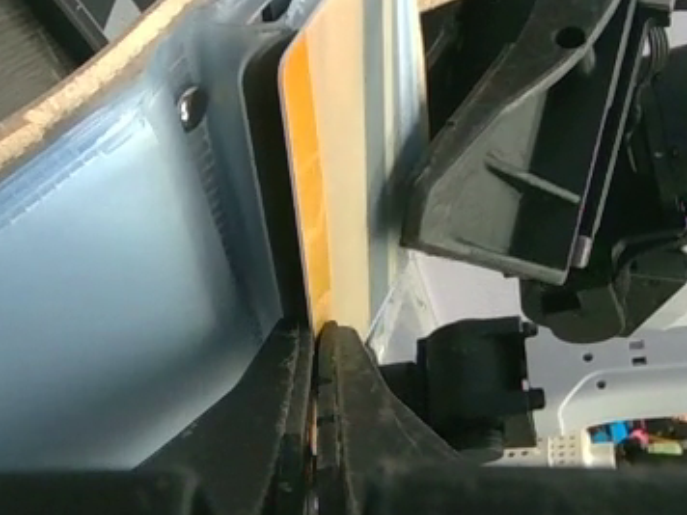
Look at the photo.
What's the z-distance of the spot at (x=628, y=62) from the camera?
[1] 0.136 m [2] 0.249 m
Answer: [2]
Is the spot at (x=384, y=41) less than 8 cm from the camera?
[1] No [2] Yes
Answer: [1]
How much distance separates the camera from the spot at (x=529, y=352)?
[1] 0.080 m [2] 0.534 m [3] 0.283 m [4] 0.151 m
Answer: [2]
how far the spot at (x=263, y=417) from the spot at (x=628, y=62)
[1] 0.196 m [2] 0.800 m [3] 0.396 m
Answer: [1]
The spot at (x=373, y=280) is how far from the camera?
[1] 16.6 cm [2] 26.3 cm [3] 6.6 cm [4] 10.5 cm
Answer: [1]
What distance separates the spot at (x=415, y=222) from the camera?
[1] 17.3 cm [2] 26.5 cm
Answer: [1]
